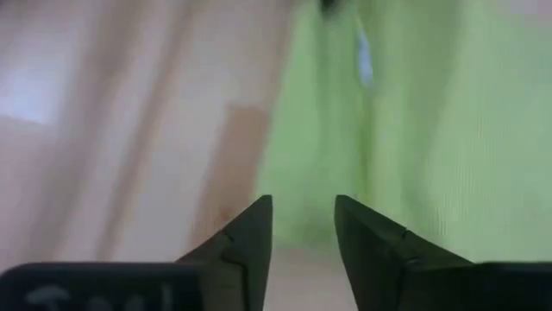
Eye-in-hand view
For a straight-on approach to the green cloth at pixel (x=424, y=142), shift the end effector 0.067 meters right and 0.011 meters up.
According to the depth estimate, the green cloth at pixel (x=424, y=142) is 0.147 meters from the camera.
